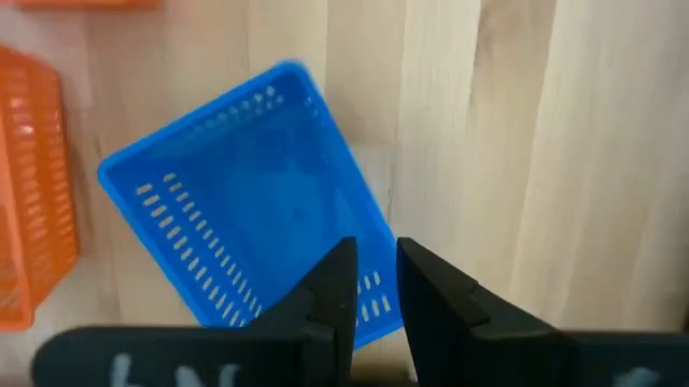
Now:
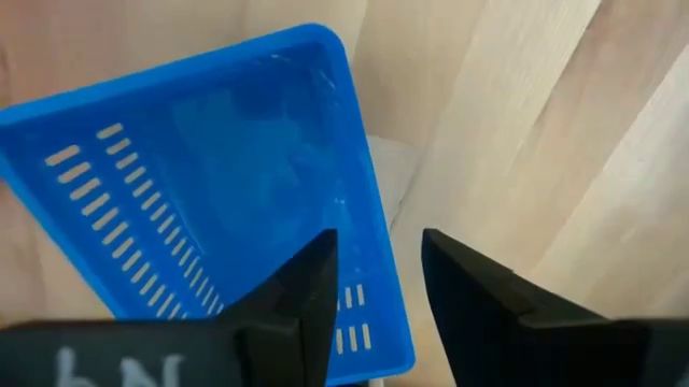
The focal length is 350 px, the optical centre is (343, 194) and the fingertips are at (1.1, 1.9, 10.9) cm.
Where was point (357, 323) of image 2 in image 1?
[377, 296]
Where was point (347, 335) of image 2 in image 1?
[370, 307]
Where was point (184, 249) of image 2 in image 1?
[229, 263]
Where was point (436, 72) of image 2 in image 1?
[385, 86]
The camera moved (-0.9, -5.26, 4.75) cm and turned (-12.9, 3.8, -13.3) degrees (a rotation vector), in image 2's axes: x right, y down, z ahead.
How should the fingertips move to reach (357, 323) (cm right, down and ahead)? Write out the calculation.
In image 1: (377, 296)
Lens distortion: small
With the camera's turn undone = (377, 296) rotated by (12.9, -3.8, 13.3) degrees = (338, 217)
Parallax in y = 217 - 323 = -106 px
Pixels from centre = 217 - 194 = 23 px
Depth = (focal length * move down - pixels from centre * move ahead) / parallax = (350 * (-5.26) - 23 * 4.75) / (-106) = (-1841 - 109.25) / (-106) = -1950.25 / (-106) = 18.4 cm
Right of the camera = (x - centre x) * depth / focal length = (357 - 343) * 18.4 / 350 = 0.7 cm
Down from the camera = (y - centre y) * depth / focal length = (323 - 194) * 18.4 / 350 = 6.8 cm
From the fingertips = (right, down, depth) - fingertips = (0.7, 6.8, 18.4) - (1.1, 1.9, 10.9) = (-0.4, 4.9, 7.5) cm
Would the fingertips close on that exact spot? no
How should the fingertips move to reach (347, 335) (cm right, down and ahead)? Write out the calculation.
In image 1: (370, 307)
Lens distortion: small
With the camera's turn undone = (370, 307) rotated by (12.9, -3.8, 13.3) degrees = (330, 226)
Parallax in y = 226 - 335 = -109 px
Pixels from centre = 226 - 194 = 32 px
Depth = (focal length * move down - pixels from centre * move ahead) / parallax = (350 * (-5.26) - 32 * 4.75) / (-109) = (-1841 - 152) / (-109) = -1993 / (-109) = 18.3 cm
Right of the camera = (x - centre x) * depth / focal length = (347 - 343) * 18.3 / 350 = 0.2 cm
Down from the camera = (y - centre y) * depth / focal length = (335 - 194) * 18.3 / 350 = 7.4 cm
From the fingertips = (right, down, depth) - fingertips = (0.2, 7.4, 18.3) - (1.1, 1.9, 10.9) = (-0.9, 5.5, 7.4) cm
Would the fingertips close on that exact spot? no
